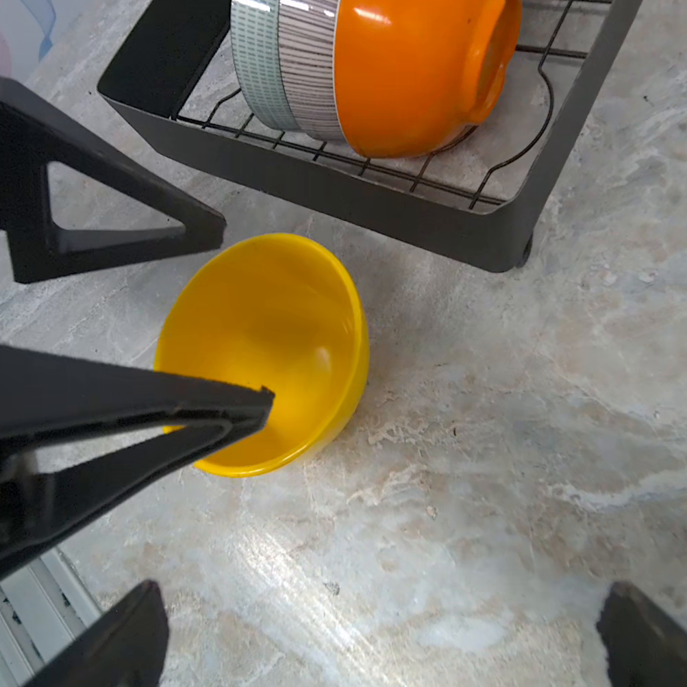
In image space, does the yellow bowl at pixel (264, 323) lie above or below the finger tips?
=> Above
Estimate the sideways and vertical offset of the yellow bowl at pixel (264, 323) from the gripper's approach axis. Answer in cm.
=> left by 7.5 / down by 2.2
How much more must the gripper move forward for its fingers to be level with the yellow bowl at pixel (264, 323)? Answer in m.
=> 0.184
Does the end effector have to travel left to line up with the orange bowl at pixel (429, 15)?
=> No
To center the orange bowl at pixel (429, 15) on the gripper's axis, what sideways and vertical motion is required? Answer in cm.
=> right by 1.6 / up by 11.8
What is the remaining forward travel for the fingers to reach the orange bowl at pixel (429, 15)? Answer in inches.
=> 6.9
